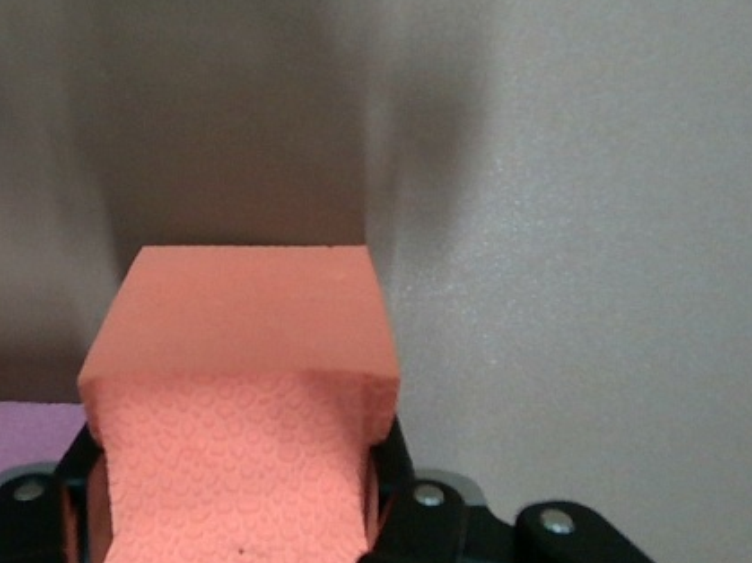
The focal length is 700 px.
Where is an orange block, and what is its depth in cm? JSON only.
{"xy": [239, 377], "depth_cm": 12.6}
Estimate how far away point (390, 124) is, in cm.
17.1
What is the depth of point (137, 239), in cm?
18.9
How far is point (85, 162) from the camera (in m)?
0.183
